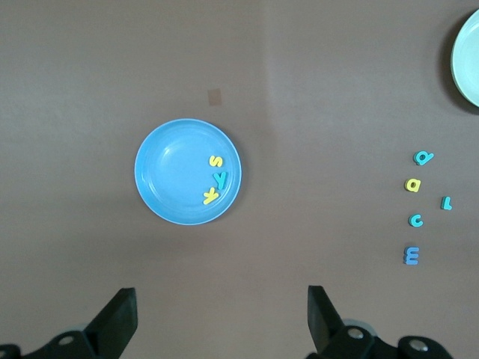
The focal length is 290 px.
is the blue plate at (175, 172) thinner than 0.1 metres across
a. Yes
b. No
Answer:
b
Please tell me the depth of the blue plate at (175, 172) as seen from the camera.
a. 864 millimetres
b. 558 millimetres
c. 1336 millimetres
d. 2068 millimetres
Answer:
b
